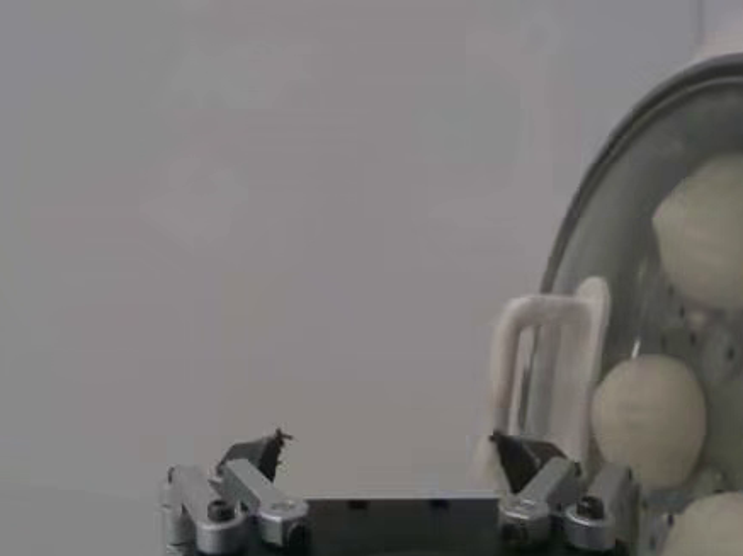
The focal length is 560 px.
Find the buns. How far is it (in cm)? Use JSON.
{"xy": [733, 226], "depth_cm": 26.0}
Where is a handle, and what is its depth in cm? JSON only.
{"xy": [548, 374], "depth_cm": 37.7}
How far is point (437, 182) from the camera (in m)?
0.552
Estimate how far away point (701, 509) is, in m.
0.241
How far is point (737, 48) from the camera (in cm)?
24.4
